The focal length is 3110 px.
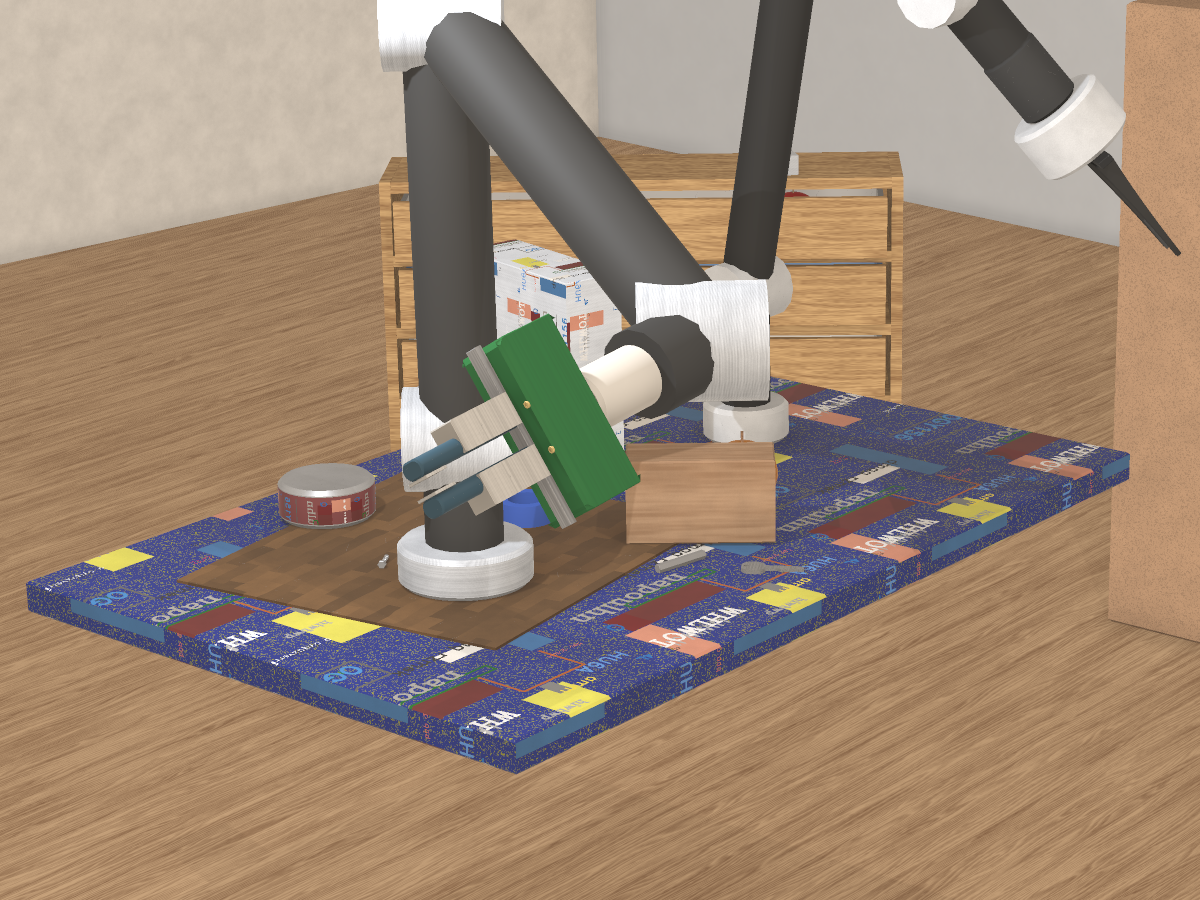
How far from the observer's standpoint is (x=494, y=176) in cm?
450.6

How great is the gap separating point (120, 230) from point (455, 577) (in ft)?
13.64

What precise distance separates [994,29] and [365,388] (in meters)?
3.08

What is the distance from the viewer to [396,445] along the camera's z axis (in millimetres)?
4605

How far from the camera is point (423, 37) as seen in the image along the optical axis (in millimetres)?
2343

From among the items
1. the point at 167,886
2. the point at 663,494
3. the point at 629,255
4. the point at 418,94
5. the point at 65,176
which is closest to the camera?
the point at 629,255

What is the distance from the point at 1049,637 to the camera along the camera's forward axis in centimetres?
425.2

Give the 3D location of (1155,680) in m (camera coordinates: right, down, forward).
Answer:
(0.732, 0.304, 4.097)

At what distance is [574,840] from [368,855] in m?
0.24

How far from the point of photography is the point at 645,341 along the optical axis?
2.15m

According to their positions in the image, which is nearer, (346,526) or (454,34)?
(454,34)

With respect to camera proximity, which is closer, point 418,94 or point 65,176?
point 418,94

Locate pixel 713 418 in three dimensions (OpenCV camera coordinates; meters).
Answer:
(0.106, -0.029, 2.899)

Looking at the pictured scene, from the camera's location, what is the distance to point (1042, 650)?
420.7 centimetres

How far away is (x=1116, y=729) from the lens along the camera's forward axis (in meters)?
3.94

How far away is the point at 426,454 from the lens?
2010mm

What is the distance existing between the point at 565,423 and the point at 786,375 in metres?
2.48

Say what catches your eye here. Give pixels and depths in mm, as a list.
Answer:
- block (701,493): 2624 mm
- key (764,567): 2575 mm
